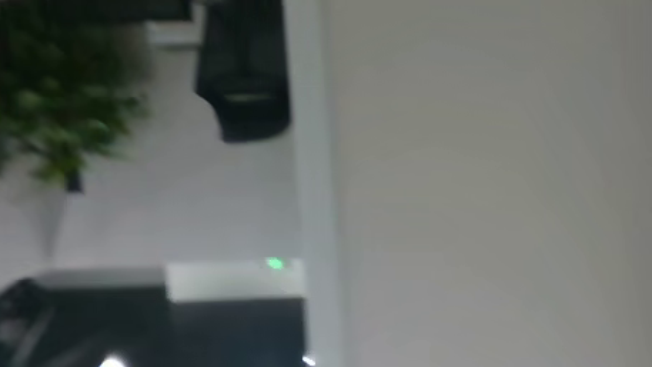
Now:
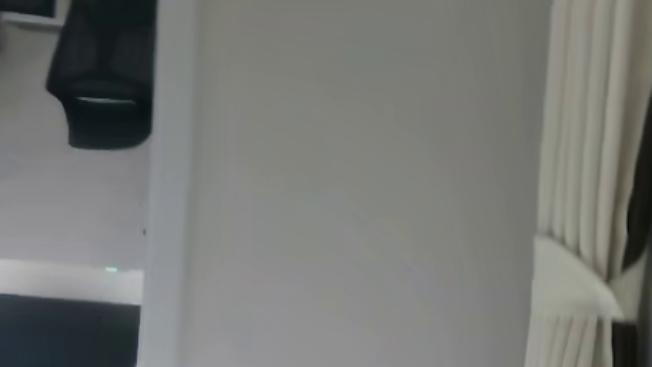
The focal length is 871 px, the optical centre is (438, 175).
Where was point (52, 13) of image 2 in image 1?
[190, 18]
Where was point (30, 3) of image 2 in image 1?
[169, 10]
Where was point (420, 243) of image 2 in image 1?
[555, 149]
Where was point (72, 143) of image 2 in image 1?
[223, 139]
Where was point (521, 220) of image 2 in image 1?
out of view
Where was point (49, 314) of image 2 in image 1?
[226, 306]
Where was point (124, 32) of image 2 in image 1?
[257, 29]
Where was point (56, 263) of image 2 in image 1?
[226, 258]
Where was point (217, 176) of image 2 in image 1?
[356, 113]
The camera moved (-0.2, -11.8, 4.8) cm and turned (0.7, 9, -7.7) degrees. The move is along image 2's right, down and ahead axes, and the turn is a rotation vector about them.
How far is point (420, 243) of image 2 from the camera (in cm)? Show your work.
In image 1: (555, 149)
Lens distortion: small
With the camera's turn undone = (555, 149) rotated by (-0.7, -9, 7.7) degrees = (420, 166)
Parallax in y = 166 - 243 = -77 px
Pixels from centre = 166 - 175 = -9 px
Depth = (focal length × move down - pixels from centre × move ahead) / parallax = (871 × (-11.8) - (-9) × 4.8) / (-77) = (-10277.8 - (-43.2)) / (-77) = -10234.6 / (-77) = 132.9 cm
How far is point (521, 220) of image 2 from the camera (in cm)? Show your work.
In image 1: out of view, so can't triangulate
Estimated depth ≈ 132.0 cm
